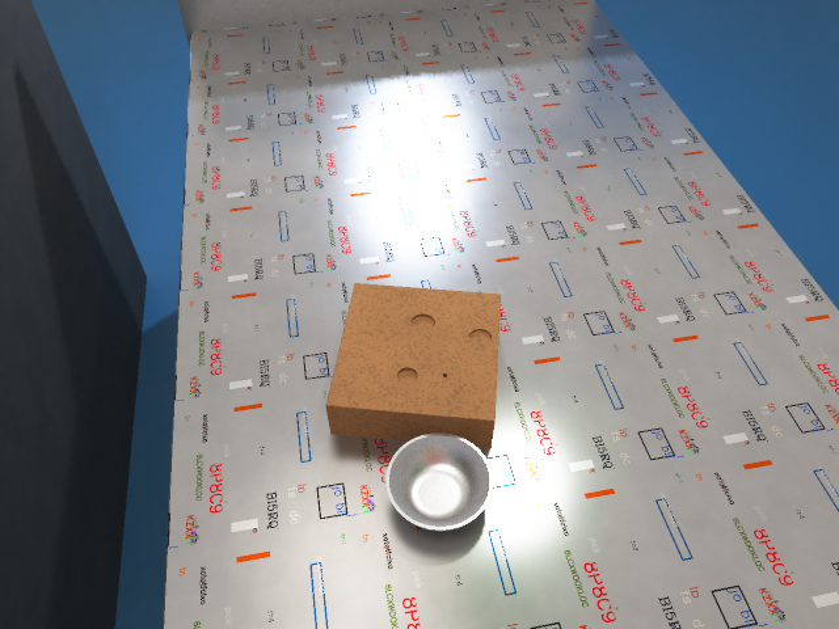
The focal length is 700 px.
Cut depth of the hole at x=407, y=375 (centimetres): 0.4
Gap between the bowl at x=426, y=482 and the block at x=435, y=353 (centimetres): 0.6
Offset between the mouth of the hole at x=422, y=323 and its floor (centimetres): 0.4
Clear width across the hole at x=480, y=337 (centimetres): 2.3
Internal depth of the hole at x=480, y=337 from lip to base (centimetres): 0.3
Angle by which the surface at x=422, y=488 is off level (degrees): 0
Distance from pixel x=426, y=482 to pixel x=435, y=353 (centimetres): 12.9
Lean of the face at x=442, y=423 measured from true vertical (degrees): 0
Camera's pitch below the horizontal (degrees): 49
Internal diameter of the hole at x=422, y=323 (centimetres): 2.6
